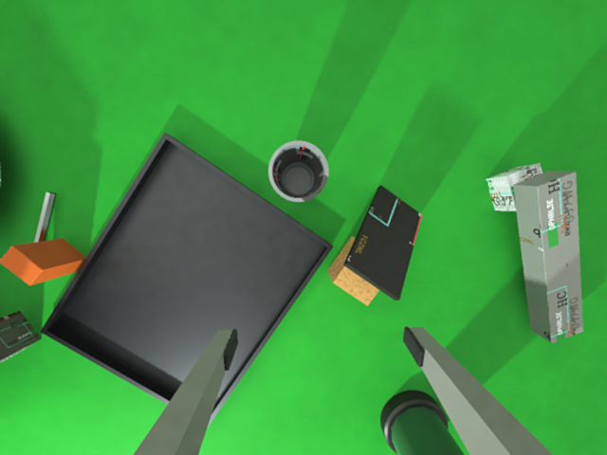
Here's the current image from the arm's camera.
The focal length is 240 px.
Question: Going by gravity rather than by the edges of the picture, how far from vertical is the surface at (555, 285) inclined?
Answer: approximately 80 degrees

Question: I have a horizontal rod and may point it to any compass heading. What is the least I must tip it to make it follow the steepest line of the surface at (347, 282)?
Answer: approximately 0 degrees

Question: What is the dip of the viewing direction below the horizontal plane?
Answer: approximately 84 degrees

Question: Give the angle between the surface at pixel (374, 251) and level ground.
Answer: approximately 35 degrees

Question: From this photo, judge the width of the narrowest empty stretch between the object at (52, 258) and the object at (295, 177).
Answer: approximately 0.263 metres

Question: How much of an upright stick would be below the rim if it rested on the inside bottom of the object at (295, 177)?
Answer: approximately 0.079 metres

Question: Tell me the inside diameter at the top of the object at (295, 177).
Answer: approximately 0.051 metres

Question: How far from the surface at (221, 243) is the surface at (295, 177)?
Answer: approximately 0.129 metres

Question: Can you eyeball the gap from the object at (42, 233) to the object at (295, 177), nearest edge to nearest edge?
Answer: approximately 0.280 metres

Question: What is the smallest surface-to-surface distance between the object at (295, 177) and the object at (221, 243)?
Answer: approximately 0.022 metres

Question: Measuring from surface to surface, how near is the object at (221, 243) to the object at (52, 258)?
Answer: approximately 0.006 metres

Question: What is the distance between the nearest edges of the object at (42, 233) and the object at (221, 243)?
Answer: approximately 0.055 metres

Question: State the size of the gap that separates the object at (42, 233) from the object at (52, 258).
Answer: approximately 0.009 metres

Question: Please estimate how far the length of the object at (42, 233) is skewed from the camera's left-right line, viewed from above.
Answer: approximately 72 degrees

